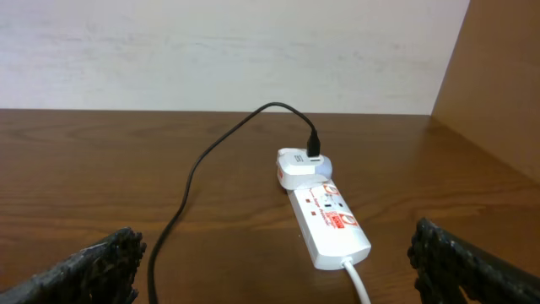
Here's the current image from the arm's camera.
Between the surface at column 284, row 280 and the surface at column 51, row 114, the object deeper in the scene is the surface at column 51, row 114.
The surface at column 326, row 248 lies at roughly eleven inches from the camera.
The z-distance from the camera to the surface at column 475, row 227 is fourteen inches.
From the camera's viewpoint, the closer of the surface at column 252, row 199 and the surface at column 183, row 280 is the surface at column 183, row 280.
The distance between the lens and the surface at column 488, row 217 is fifteen inches.
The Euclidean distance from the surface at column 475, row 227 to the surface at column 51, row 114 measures thirty inches.
